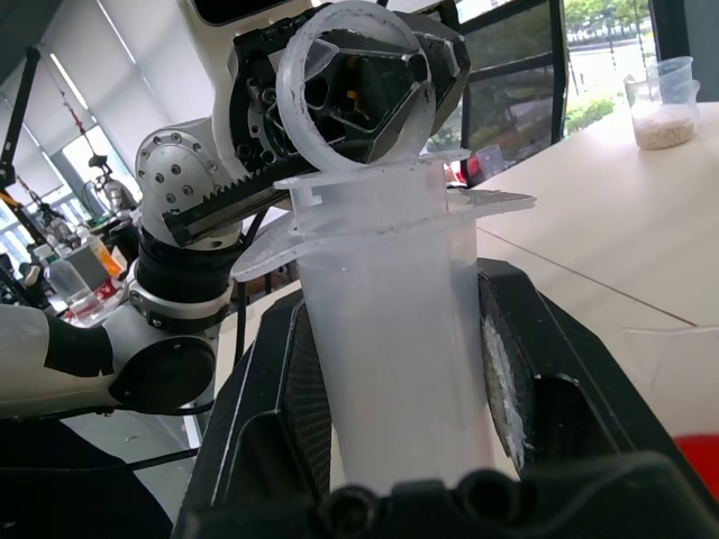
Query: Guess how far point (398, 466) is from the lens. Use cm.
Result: 8.5 centimetres
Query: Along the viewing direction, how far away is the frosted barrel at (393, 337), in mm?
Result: 77 millimetres
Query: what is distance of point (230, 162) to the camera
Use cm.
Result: 17.6 centimetres
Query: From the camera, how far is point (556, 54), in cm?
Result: 88.3 centimetres
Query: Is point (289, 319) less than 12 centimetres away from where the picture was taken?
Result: yes
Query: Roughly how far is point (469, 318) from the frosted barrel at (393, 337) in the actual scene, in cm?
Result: 1.5 centimetres
